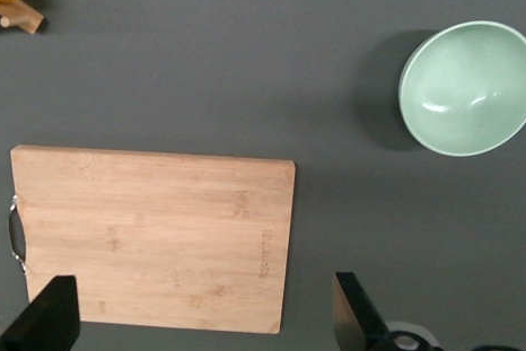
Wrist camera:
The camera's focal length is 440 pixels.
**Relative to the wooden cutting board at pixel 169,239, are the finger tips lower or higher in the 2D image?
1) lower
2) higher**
1)

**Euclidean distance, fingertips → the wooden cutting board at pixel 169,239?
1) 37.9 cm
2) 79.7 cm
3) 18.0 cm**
1)

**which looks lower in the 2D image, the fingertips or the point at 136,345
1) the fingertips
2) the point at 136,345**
2)

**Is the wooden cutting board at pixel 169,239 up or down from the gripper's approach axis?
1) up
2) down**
2)

